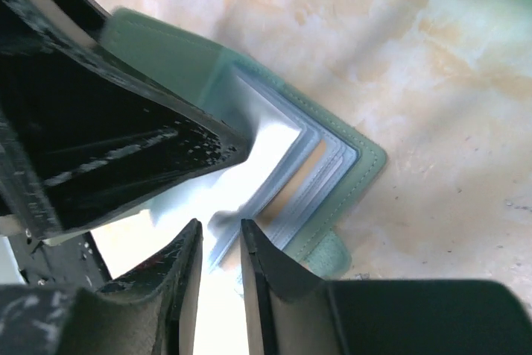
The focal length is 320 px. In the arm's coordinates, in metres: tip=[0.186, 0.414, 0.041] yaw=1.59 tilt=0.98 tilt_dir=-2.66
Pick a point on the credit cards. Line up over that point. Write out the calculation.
Credit cards: at (290, 190)
Where the gripper would land: (250, 218)
Offset right in the image ≈ 0.023 m
Offset up in the image ≈ 0.016 m
Image right, in the arm's axes = (cos(yaw), sin(yaw)) = (cos(1.59), sin(1.59)) = (-0.019, 1.000)
Image up, in the arm's axes = (-sin(yaw), cos(yaw)) = (-1.000, -0.019)
Move = offset right × image right + offset up × image up = 0.023 × (-0.019, 1.000) + 0.016 × (-1.000, -0.019) = (-0.016, 0.023) m
New position = tip + move = (0.186, 0.414) + (-0.016, 0.023) = (0.170, 0.437) m
Length of the move = √((-0.016)² + 0.023²) = 0.028 m
Lined up before the move (within 0.02 m)? 0.028 ≥ 0.02, so no
